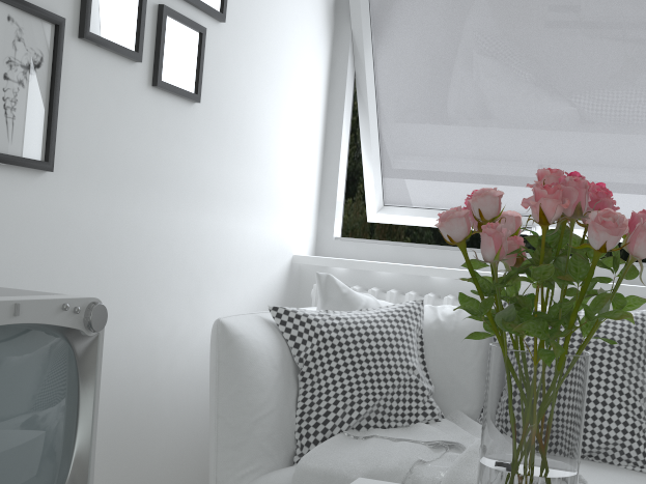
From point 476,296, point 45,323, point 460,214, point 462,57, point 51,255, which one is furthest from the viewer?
point 462,57

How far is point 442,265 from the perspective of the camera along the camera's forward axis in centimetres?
321

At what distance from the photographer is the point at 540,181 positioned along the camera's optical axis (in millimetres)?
1444

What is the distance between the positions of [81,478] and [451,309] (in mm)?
1490

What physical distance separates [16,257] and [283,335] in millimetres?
782

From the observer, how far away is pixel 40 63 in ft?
6.09

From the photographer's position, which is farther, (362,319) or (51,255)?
(362,319)

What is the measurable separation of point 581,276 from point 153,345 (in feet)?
4.31

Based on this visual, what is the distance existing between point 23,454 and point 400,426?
4.33 ft

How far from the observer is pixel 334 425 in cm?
232

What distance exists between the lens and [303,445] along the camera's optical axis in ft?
7.62

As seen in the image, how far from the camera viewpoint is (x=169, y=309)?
2.41 m

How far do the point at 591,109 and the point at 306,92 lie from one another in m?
1.00

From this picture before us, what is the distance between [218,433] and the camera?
2172 millimetres

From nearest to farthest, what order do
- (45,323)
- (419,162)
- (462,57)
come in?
(45,323)
(462,57)
(419,162)

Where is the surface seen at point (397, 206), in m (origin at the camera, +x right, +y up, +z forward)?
(0.30, 0.14, 3.67)

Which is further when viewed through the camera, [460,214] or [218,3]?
[218,3]

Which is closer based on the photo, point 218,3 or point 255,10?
point 218,3

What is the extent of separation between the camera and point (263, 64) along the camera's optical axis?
2841 mm

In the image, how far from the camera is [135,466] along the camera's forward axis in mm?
2305

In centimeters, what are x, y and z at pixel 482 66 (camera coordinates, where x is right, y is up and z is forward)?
(57, 62, 328)

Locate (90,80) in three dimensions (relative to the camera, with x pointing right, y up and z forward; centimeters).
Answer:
(-49, 34, 203)

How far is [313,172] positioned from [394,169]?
1.43 ft
